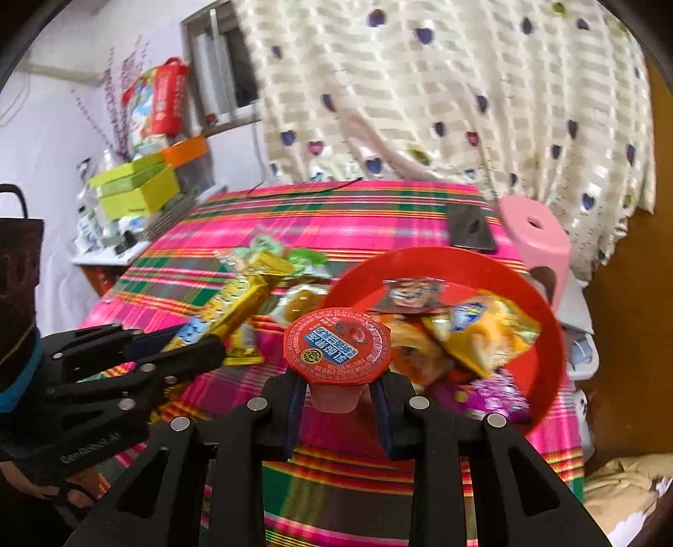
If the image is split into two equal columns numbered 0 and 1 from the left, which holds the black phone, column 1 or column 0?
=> Column 1
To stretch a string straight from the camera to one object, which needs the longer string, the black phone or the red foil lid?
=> The black phone
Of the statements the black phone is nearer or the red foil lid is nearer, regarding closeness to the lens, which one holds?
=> The red foil lid is nearer
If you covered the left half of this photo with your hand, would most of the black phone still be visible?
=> Yes
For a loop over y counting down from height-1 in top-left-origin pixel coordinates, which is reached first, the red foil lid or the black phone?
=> The red foil lid
